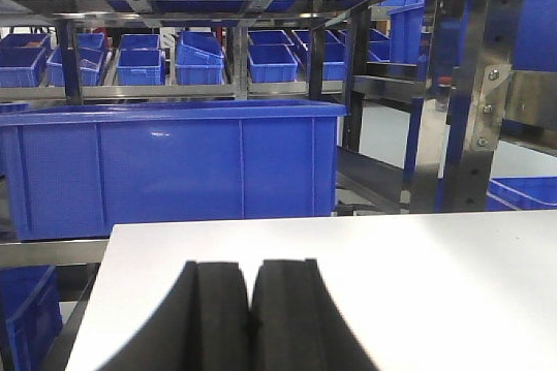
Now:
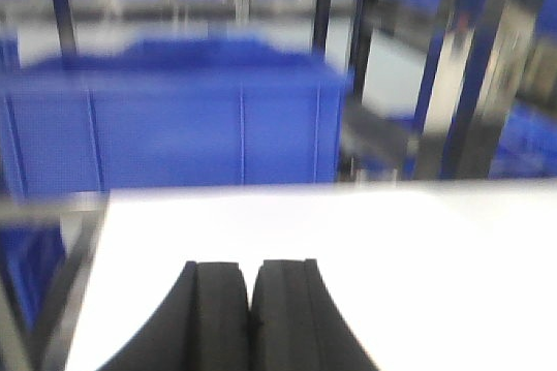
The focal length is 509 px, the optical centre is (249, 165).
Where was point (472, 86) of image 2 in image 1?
[458, 128]
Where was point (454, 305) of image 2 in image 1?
[458, 306]
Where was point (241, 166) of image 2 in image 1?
[241, 202]
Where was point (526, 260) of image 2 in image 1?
[527, 269]
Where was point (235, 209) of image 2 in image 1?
[236, 234]
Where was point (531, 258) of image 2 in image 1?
[532, 267]
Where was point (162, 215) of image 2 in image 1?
[165, 240]
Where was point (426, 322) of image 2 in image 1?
[431, 320]
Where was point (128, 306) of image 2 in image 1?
[131, 313]
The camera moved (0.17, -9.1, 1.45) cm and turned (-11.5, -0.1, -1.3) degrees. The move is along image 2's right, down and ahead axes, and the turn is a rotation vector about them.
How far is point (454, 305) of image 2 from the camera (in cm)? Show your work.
Match in image 1: (458, 306)
Lens distortion: small
Without the rotation = (458, 306) rotated by (11.5, 0.1, 1.3) degrees = (450, 205)
Disparity in y = 205 - 305 = -100 px
Pixels from centre = 205 - 165 = 40 px
Depth = (focal length × move down - pixels from centre × move ahead) / disparity = (509 × (-9.1) - 40 × 1.45) / (-100) = (-4631.9 - 58) / (-100) = -4689.9 / (-100) = 46.9 cm
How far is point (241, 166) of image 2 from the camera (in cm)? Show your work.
Match in image 1: (241, 202)
Lens distortion: small
Without the rotation = (241, 202) rotated by (11.5, 0.1, 1.3) degrees = (242, 99)
Disparity in y = 99 - 166 = -67 px
Pixels from centre = 99 - 165 = -66 px
Depth = (focal length × move down - pixels from centre × move ahead) / disparity = (509 × (-9.1) - (-66) × 1.45) / (-67) = (-4631.9 - (-95.7)) / (-67) = -4536.2 / (-67) = 67.7 cm
